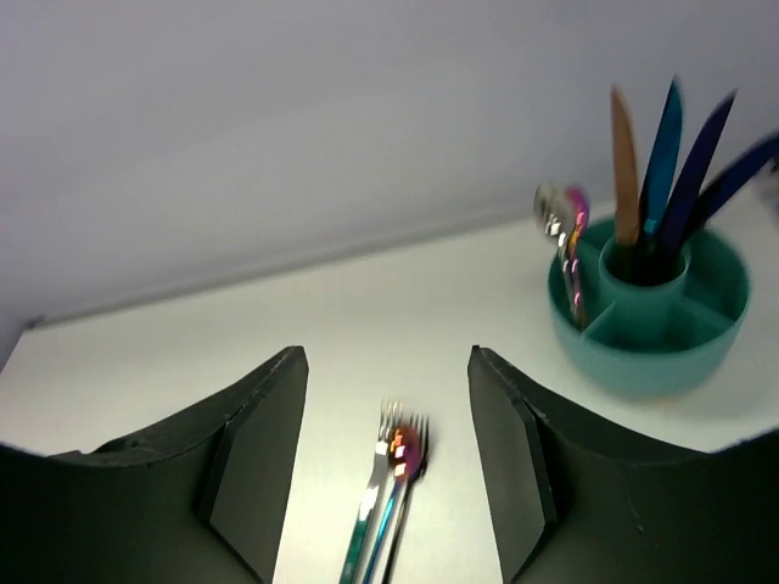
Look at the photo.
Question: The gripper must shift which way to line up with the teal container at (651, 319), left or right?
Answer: Horizontally, the teal container at (651, 319) is offset from the gripper to the right.

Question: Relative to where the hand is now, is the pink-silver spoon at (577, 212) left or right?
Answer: From the hand's current position, the pink-silver spoon at (577, 212) is to the right.

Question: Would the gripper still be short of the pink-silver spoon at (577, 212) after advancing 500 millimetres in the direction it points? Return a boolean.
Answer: false

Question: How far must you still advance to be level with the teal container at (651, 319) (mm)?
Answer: The approach-axis offset between the TCP and the teal container at (651, 319) is 148 millimetres.

